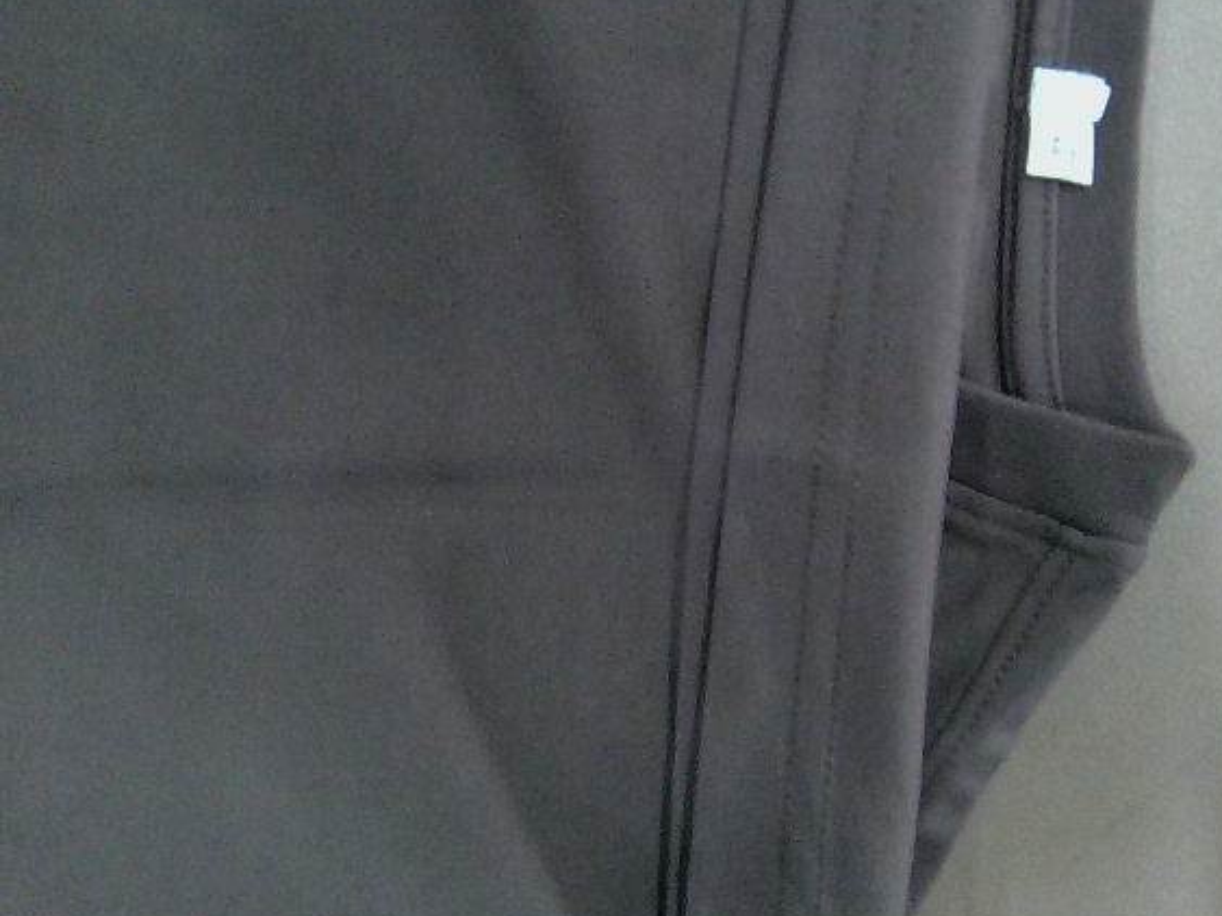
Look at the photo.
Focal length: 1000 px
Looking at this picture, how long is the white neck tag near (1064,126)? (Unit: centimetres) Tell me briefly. Around 2 centimeters, longest side.
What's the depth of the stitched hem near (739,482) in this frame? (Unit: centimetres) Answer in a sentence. It's about 17 centimeters away.
